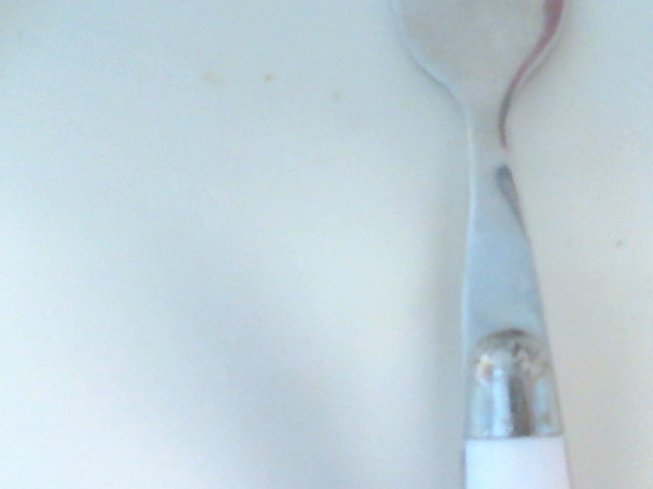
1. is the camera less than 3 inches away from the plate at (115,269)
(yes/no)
No
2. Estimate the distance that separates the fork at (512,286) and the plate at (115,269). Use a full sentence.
Between the fork at (512,286) and the plate at (115,269), the distance is 2.2 inches.
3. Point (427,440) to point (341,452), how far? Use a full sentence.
Point (341,452) lies at a distance from point (427,440) of about 0.5 inches.
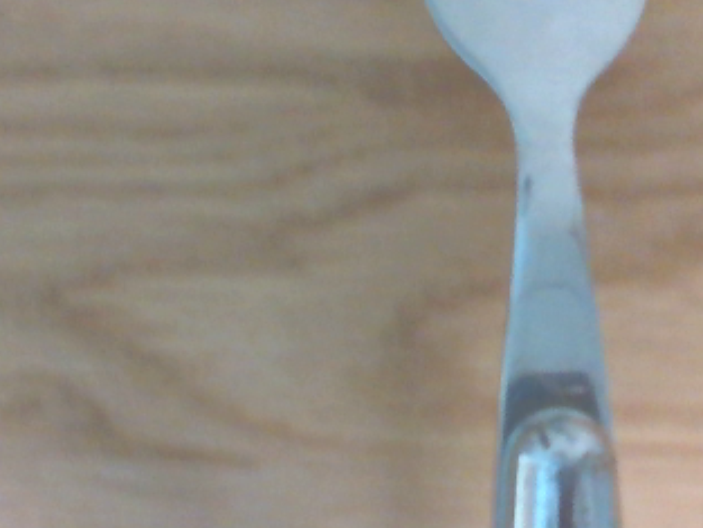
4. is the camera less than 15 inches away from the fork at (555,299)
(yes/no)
Yes
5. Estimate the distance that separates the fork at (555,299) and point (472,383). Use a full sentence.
Between the fork at (555,299) and point (472,383), the distance is 0.9 inches.
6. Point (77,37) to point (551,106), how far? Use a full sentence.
Point (551,106) lies at a distance from point (77,37) of about 2.5 inches.
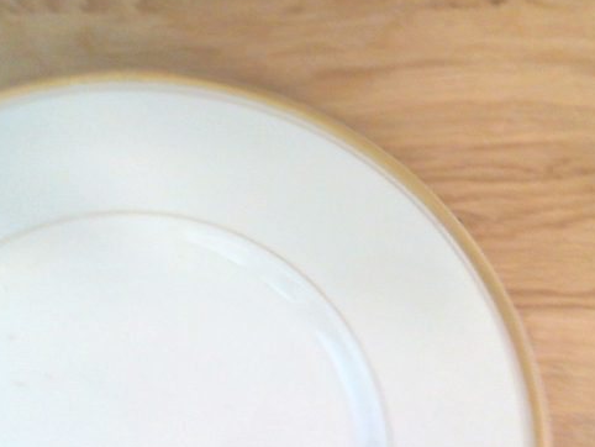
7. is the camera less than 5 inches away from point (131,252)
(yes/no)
No
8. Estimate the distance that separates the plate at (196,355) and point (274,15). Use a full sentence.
Between the plate at (196,355) and point (274,15), the distance is 4.3 inches.
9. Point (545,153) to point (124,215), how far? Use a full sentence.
Point (124,215) lies at a distance from point (545,153) of about 5.3 inches.
